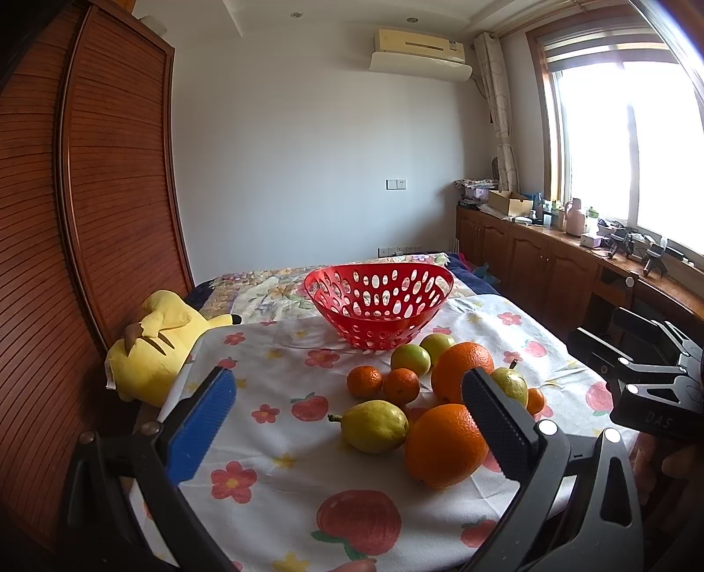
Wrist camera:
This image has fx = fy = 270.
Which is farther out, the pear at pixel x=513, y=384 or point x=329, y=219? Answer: point x=329, y=219
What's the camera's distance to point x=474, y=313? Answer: 0.510 m
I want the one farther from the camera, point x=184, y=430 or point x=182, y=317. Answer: point x=182, y=317
